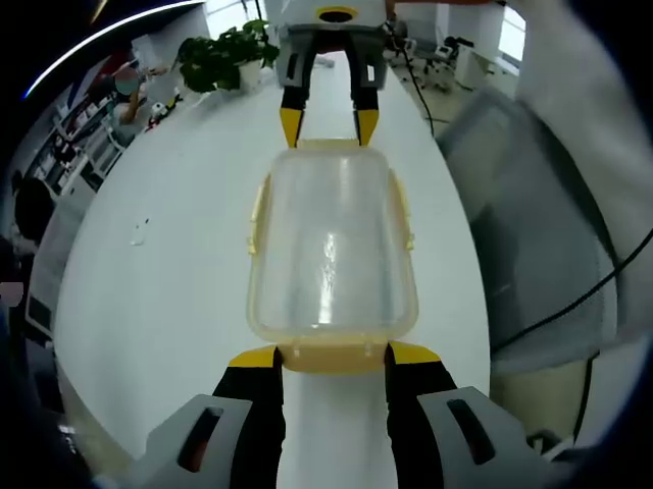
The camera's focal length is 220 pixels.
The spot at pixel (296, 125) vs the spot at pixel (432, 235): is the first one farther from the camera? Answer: No.
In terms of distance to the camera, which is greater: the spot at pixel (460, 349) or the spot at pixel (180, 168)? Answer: The spot at pixel (180, 168).
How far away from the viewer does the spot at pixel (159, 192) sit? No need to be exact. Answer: About 36 cm.
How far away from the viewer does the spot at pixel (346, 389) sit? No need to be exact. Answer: About 19 cm.
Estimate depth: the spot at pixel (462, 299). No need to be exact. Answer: About 23 cm.
